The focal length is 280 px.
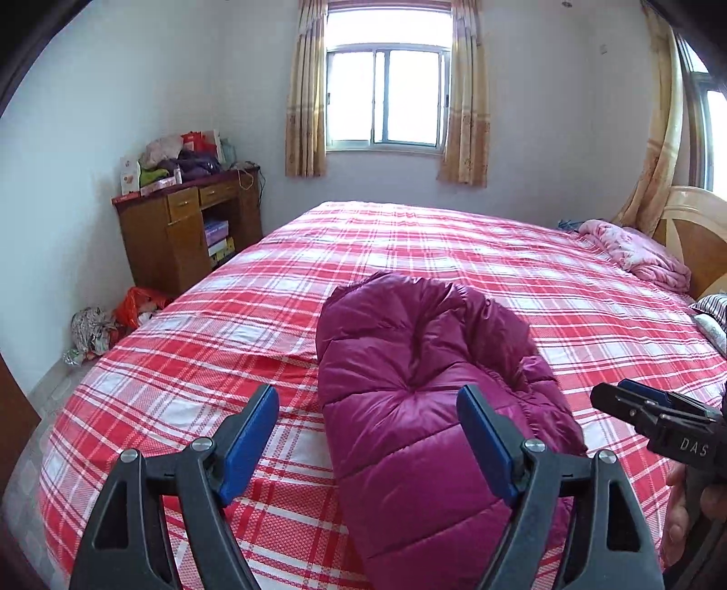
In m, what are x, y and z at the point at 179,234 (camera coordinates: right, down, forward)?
(-1.119, -0.470, 1.353)

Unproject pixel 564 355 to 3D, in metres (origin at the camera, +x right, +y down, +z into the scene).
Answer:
(0.296, 0.064, 0.341)

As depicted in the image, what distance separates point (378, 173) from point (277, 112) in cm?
104.3

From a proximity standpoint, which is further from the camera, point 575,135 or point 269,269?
point 575,135

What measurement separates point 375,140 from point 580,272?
1906mm

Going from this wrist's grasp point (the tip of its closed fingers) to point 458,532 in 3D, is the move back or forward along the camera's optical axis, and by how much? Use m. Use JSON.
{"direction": "back", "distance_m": 0.031}

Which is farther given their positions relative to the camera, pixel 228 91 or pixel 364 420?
pixel 228 91

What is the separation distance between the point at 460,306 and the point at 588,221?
4.750 feet

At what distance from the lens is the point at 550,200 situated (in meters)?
1.810

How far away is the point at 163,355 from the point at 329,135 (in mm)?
2299

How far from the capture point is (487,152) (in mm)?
1707

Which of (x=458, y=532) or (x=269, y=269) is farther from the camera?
(x=269, y=269)

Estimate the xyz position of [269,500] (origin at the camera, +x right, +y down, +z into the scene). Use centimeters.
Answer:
(-7.8, 15.0, 17.7)

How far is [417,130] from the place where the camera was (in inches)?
73.87

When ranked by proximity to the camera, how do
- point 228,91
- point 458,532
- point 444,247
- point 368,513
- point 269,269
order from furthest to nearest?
point 228,91 > point 444,247 > point 269,269 > point 368,513 > point 458,532

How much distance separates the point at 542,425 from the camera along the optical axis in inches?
5.87

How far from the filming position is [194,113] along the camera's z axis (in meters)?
1.620

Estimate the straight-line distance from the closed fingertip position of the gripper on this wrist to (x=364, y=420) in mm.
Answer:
58

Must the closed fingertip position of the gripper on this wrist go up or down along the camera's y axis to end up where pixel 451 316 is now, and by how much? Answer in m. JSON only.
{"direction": "up", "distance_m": 0.032}

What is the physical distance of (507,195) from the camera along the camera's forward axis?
1.891 meters

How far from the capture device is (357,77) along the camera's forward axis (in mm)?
1695

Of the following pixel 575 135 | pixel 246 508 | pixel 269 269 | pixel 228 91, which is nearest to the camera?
pixel 246 508

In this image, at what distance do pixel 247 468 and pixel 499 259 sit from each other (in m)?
0.767

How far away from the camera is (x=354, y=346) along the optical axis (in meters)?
0.229

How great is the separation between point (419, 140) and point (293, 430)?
7.552 ft

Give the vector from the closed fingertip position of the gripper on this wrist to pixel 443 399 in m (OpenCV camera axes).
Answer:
(0.052, 0.023, 0.047)

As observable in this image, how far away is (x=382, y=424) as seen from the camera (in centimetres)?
16.8
